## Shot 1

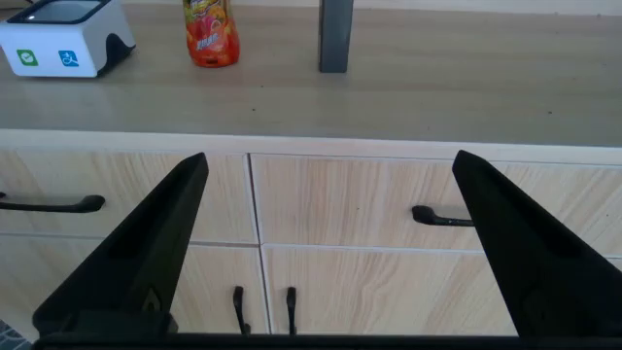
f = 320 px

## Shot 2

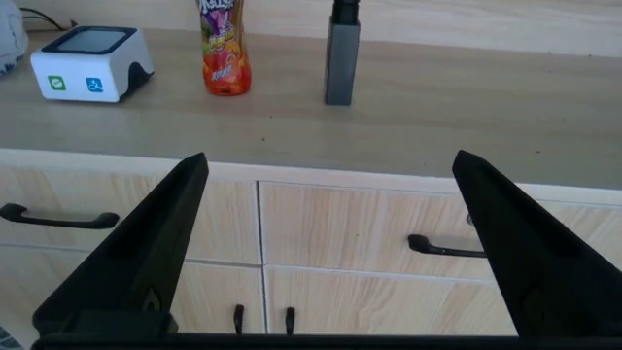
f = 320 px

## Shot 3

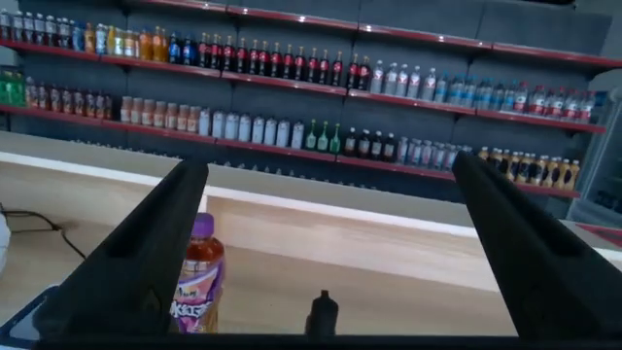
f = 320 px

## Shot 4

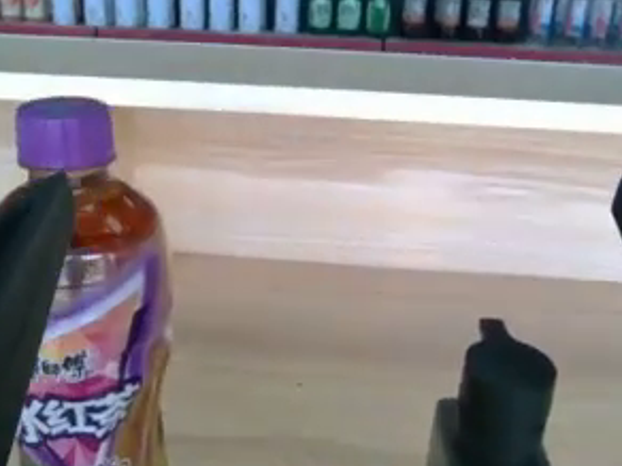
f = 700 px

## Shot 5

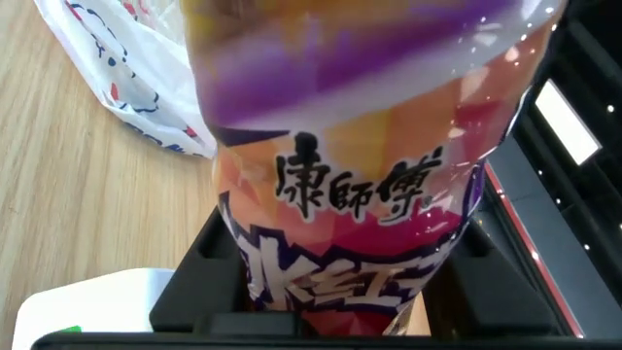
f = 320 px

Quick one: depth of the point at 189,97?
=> I'd say 9.2 inches.
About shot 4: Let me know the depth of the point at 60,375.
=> Somewhere near 8.6 inches.
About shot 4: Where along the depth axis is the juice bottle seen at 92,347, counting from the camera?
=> Close to 8.6 inches.
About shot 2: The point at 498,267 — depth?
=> That's 3.7 inches.
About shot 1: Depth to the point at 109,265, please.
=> The depth is 2.8 inches.
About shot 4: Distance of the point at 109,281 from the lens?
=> 8.6 inches from the camera.
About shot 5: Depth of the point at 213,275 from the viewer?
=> That's 3.0 inches.
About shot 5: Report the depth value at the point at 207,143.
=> Roughly 10.5 inches from the viewpoint.
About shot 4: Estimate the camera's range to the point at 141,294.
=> About 8.9 inches from the camera.
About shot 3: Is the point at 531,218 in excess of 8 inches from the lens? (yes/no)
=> No.
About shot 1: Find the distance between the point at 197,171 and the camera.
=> That's 4.4 inches.
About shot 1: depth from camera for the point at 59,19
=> 12.9 inches, roughly.
